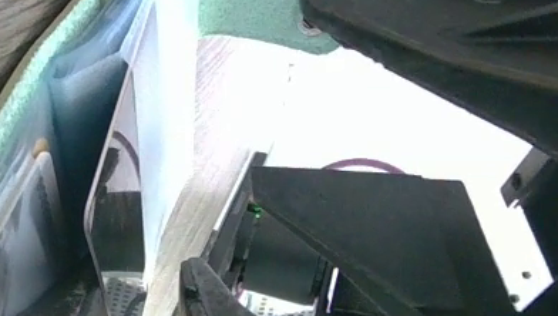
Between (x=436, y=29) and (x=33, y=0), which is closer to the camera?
(x=33, y=0)

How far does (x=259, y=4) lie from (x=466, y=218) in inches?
3.89

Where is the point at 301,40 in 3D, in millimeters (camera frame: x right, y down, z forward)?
(5, -32, 177)

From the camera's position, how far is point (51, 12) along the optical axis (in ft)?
0.341

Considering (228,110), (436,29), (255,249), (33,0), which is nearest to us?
(33,0)

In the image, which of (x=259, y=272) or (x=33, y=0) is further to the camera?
(x=259, y=272)

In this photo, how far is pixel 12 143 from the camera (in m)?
0.088

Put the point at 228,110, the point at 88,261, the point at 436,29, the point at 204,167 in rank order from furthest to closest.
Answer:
the point at 228,110 → the point at 204,167 → the point at 436,29 → the point at 88,261

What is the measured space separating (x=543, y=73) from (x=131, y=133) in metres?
0.088

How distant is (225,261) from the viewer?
0.409m

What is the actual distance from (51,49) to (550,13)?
10.9 cm

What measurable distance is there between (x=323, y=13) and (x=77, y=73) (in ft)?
0.226

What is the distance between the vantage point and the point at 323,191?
21.0cm

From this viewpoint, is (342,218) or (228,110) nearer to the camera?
(342,218)

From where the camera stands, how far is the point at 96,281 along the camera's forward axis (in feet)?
0.376

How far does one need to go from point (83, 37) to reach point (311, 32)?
0.261 ft

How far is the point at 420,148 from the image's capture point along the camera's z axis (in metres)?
0.743

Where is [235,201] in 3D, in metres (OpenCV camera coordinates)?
(-0.032, 0.031, 0.446)

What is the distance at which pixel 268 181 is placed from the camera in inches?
8.26

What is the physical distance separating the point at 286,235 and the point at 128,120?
0.321 meters

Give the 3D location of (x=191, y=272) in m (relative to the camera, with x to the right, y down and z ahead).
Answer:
(-0.018, 0.023, 0.124)

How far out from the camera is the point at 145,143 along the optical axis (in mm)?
142

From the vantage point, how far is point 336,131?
746mm
